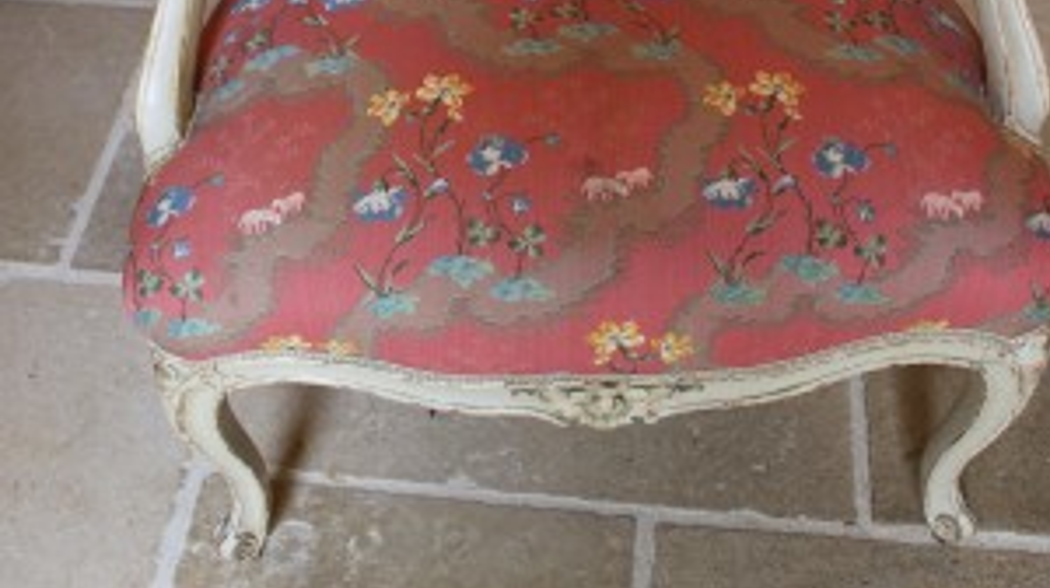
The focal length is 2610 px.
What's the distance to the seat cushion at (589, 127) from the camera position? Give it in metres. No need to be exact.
2.0 m
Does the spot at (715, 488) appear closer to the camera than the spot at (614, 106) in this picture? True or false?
false
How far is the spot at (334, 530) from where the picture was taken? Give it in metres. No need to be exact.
2.3 m
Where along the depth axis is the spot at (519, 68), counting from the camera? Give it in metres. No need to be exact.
2.0 m
